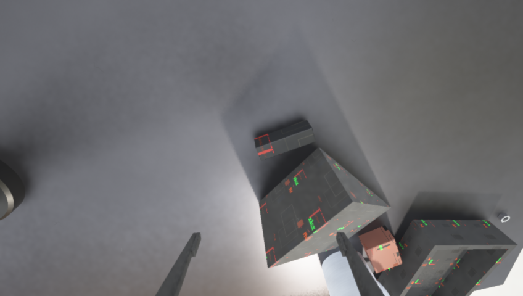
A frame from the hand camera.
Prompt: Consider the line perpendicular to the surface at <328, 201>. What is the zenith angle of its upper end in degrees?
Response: 90°

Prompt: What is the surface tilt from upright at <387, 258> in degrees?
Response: 90°

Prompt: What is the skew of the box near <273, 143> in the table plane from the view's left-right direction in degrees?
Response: 19°

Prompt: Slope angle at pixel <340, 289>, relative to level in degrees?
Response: 88°

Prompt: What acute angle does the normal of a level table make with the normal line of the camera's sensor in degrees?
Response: 31°

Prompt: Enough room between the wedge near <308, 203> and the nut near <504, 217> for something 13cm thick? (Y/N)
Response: Y

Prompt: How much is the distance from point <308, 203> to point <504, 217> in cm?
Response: 37cm

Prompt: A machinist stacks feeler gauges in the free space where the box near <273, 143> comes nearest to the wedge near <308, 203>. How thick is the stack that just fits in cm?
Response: 2cm

